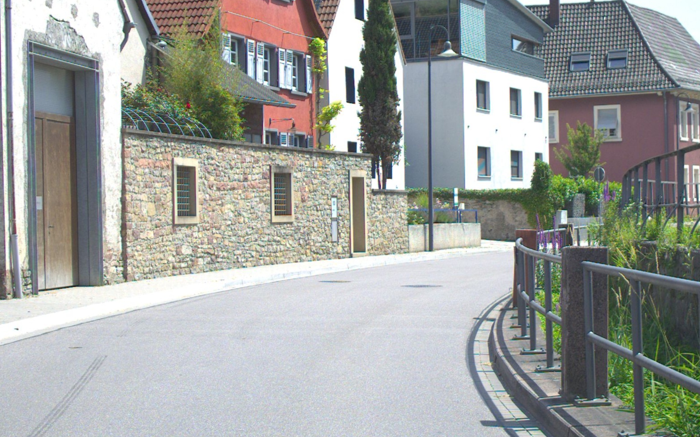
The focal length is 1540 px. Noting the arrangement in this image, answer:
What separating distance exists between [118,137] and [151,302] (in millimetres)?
5261

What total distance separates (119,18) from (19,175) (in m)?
5.77

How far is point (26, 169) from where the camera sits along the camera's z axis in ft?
80.4

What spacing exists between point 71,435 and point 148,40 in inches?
1063

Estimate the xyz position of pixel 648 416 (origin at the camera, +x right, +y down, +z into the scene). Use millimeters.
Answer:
(1994, 1316, 10329)

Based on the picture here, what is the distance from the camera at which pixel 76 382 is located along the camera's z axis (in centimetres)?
1370

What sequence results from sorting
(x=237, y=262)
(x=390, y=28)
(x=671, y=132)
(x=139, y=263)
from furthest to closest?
(x=671, y=132) > (x=390, y=28) > (x=237, y=262) > (x=139, y=263)

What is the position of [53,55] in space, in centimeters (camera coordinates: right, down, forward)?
(-503, -276, 2611)

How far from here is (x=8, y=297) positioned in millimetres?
24217

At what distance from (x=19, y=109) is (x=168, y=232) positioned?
7.32 metres

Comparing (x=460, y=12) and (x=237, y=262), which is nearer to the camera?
(x=237, y=262)

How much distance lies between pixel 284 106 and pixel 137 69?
8620mm

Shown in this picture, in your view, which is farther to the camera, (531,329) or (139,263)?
(139,263)

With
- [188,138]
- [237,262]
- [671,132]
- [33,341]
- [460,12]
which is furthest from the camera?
[671,132]

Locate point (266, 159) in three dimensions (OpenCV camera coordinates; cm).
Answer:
(-198, -141, 3664)

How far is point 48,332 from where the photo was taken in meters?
19.4

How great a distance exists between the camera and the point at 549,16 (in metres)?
73.6

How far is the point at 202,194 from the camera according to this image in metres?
33.3

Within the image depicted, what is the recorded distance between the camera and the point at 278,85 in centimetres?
4365

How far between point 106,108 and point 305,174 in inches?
426

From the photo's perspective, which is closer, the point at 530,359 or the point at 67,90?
the point at 530,359

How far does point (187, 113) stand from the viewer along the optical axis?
111 feet

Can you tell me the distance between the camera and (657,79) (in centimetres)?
7893
